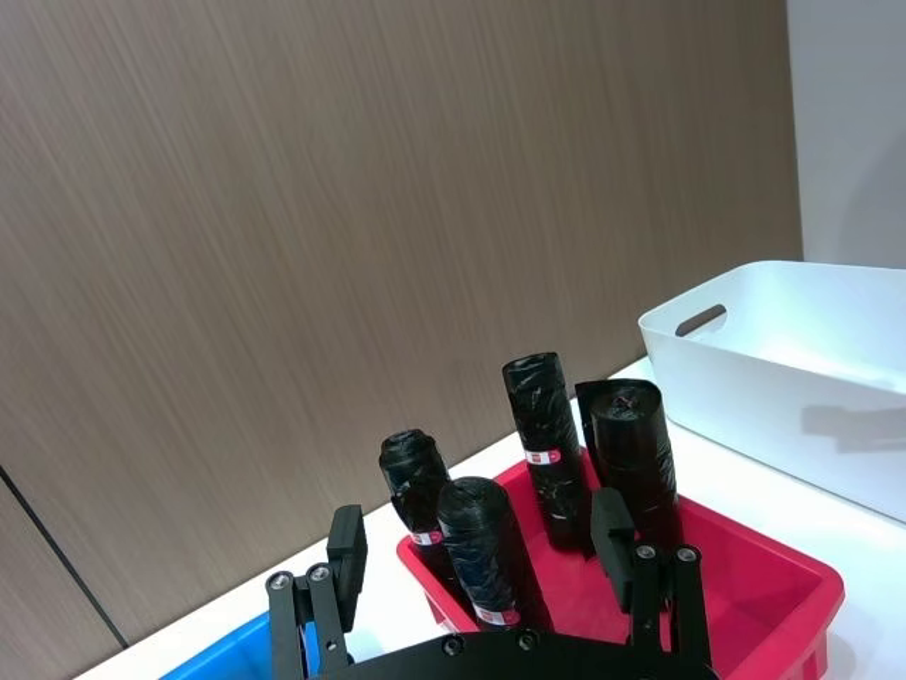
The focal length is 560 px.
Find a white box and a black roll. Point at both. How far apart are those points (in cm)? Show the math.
White box: pixel (790, 376), depth ~ 42.0 cm
Black roll: pixel (483, 537), depth ~ 29.2 cm
Gap across the image ~ 25.1 cm
Depth gap = 42.0 - 29.2 = 12.8 cm
Straight-line distance = sqrt(gap across the image**2 + depth gap**2) = sqrt(25.1**2 + 12.8**2) = 28.2 cm
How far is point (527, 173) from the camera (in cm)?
61.9
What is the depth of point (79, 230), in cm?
44.5
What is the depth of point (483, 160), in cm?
59.2
